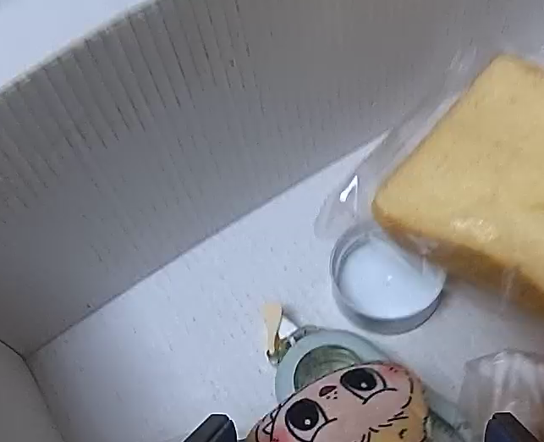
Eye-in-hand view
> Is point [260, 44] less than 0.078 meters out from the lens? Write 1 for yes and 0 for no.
0
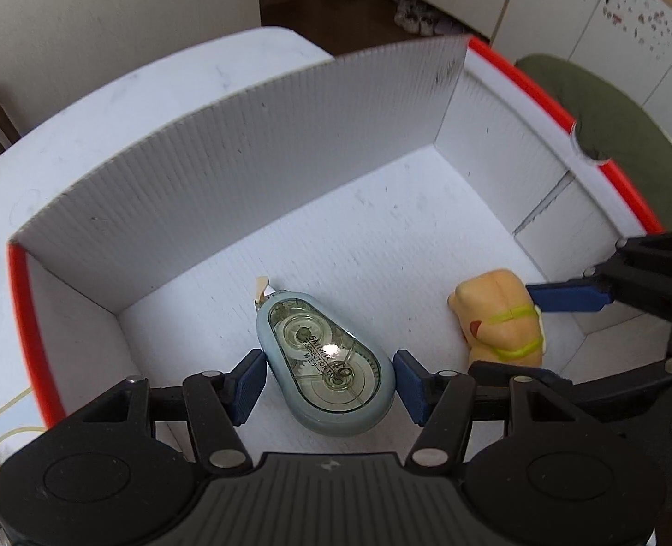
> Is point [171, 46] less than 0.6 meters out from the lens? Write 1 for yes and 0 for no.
0
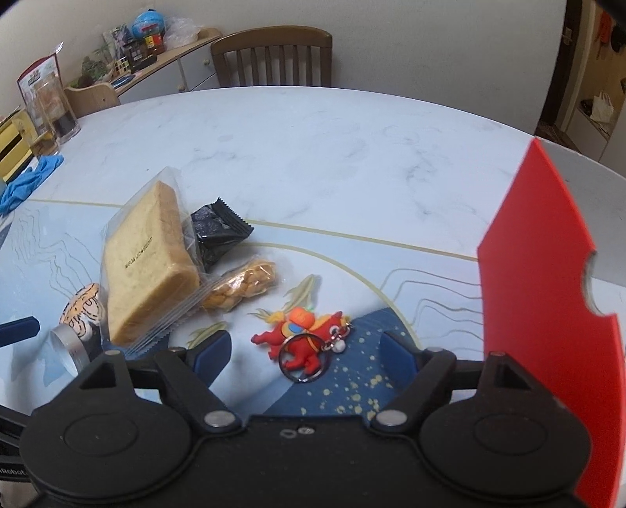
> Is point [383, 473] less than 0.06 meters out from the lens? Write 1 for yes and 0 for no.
1
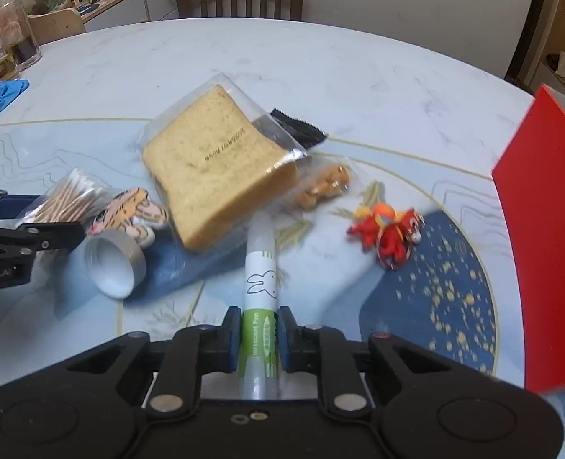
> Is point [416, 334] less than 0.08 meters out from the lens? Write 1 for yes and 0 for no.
0
